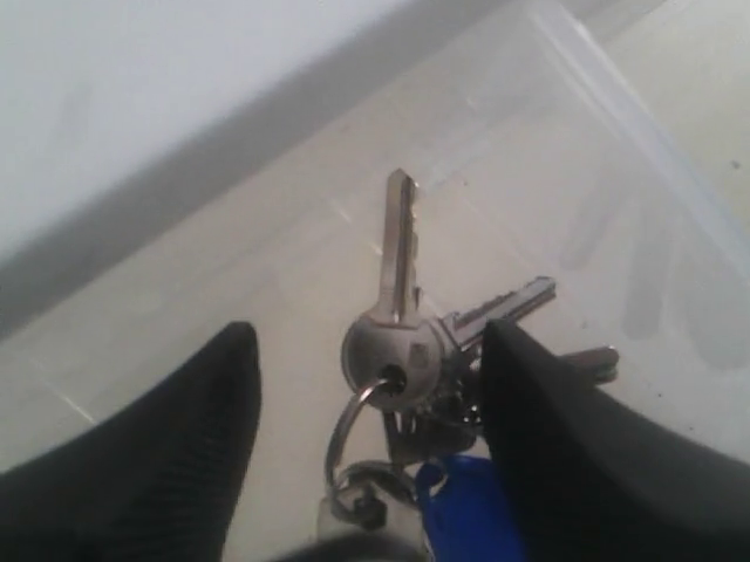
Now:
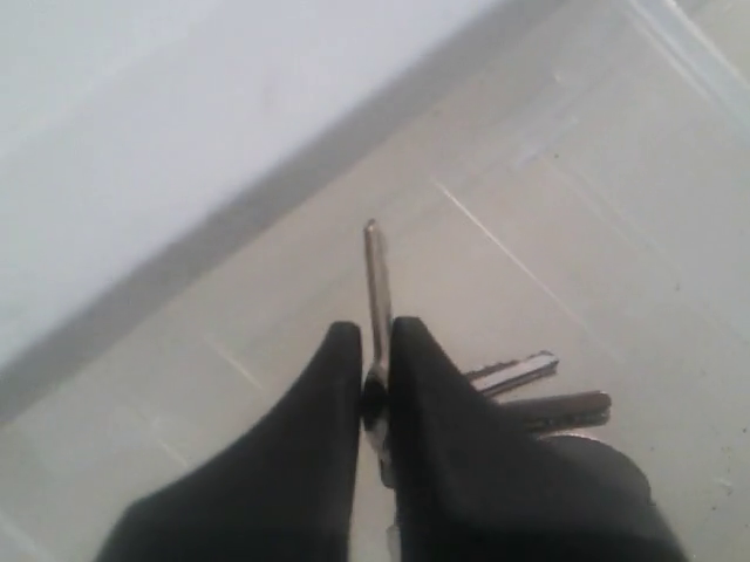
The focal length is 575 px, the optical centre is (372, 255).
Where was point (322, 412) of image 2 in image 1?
on the gripper
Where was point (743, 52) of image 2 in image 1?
[649, 90]
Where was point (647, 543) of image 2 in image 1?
on the gripper
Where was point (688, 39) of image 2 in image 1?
[598, 73]
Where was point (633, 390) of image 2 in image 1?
hidden
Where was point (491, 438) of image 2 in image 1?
on the gripper
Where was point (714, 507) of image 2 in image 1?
hidden
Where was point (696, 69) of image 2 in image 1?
[604, 104]
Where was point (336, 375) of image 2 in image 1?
on the gripper
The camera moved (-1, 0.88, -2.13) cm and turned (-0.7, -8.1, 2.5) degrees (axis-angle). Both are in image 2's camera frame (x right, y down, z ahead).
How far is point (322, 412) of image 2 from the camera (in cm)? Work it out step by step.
Same point in image 1: it moves with the camera, so can't triangulate
Depth ~ 9.1 cm
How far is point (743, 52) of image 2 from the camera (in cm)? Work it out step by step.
Same point in image 1: (649, 90)
Lens distortion: small
With the camera's turn undone = (649, 90) rotated by (0.7, 8.1, -2.5) degrees = (750, 53)
Parallax in x = 750 - 743 = 7 px, too small to triangulate
Depth ~ 32.0 cm
